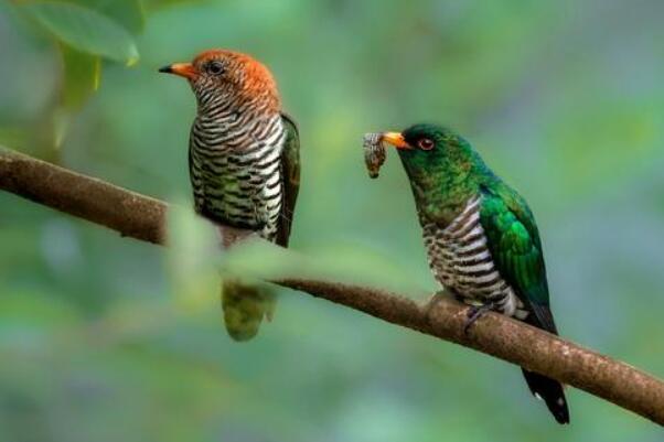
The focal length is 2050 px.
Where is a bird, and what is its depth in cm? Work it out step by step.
Location: (479, 236)
Endpoints: (417, 126), (567, 421)
Size in pixels = √((567 − 417)² + (421 − 126)²) = 331 px
True size ≈ 15.3 cm
Depth = focal length × true size ÷ size in pixels = 2050 × 15.3 ÷ 331 = 94.8 cm
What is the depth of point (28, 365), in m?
0.487
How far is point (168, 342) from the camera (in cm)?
51.0
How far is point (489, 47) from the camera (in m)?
0.979
